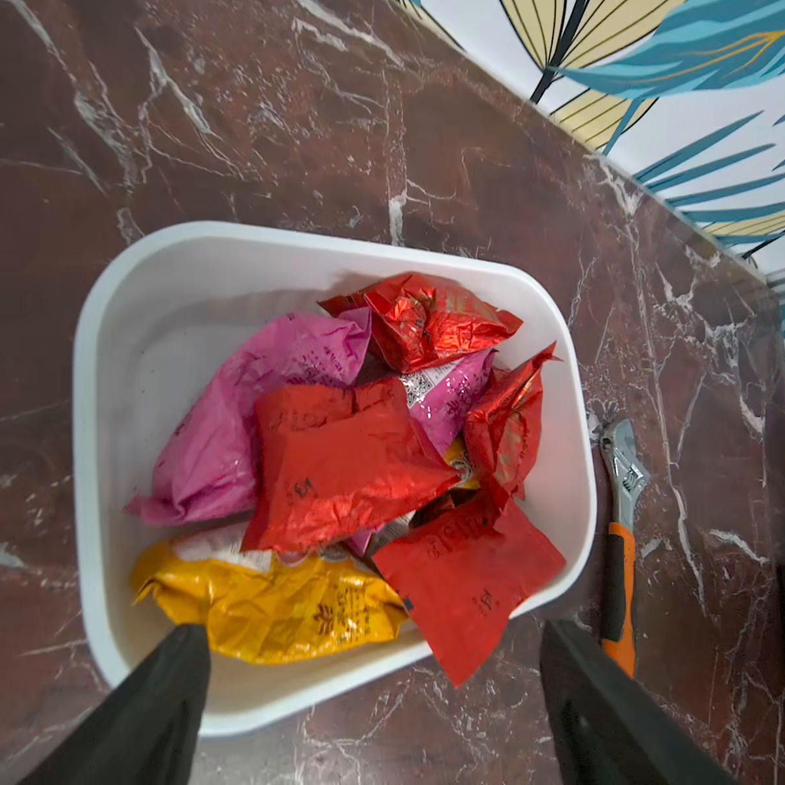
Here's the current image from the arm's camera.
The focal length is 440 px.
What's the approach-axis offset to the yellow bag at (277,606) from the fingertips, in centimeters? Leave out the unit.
5.2
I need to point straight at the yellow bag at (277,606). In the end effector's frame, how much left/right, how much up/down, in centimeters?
3.6 to the left, then 5.5 down
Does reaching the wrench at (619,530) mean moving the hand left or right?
right
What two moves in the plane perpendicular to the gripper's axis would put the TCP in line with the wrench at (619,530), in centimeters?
19.4 to the right, then 15.9 down
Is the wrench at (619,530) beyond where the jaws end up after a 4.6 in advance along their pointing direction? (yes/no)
yes
